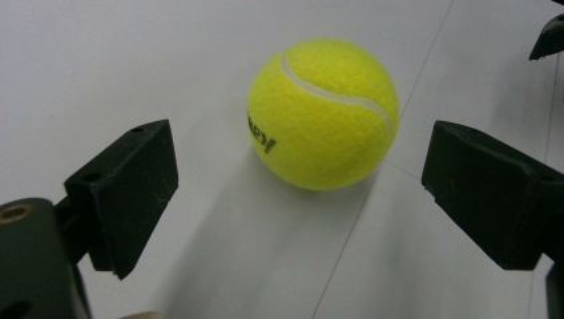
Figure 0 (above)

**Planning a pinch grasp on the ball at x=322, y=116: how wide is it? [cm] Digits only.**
6.0

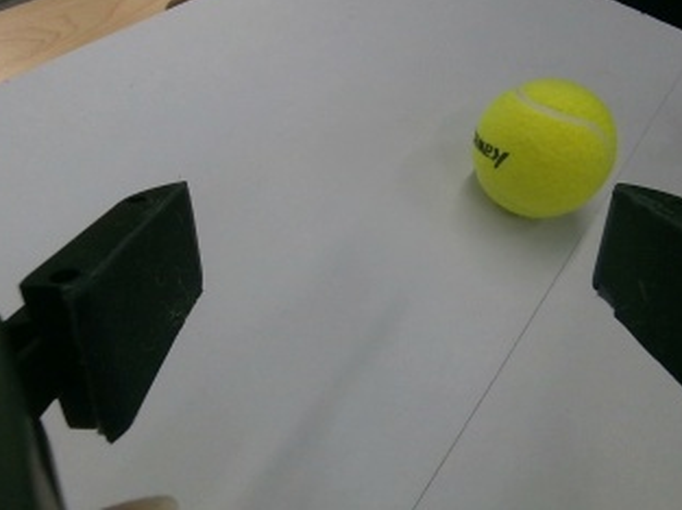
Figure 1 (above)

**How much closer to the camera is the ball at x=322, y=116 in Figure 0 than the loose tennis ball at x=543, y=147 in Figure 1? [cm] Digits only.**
10.3

